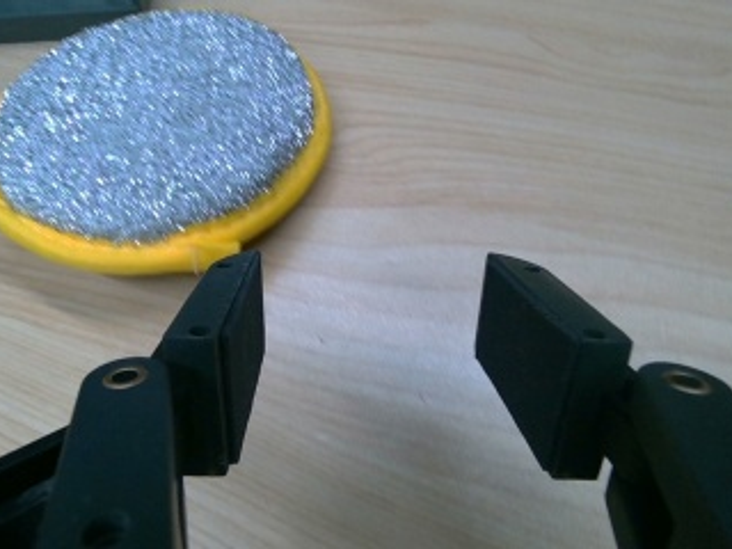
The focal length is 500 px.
Query: Let me know the depth of pixel (261, 378). (Unit: metres)
Result: about 0.144 meters
Query: Please report the distance between the lens and pixel (277, 65). (Unit: metres)
Result: about 0.172 meters
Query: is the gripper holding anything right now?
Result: no, it's empty
Query: the depth at the scrubber at (149, 142)? (Unit: metres)
Result: about 0.151 meters
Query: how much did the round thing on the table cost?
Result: can't tell its price from a photo.
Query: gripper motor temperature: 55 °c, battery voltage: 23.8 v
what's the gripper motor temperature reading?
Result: 55 °c
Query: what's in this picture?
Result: a round silver scrubber with a yellow edge lies on a light wood-grain surface, with two black gripper fingers open in front and part of a dark object in the top left corner.
Query: Which would the camera see as farther away: pixel (53, 218) or pixel (701, 259)?
Result: pixel (701, 259)
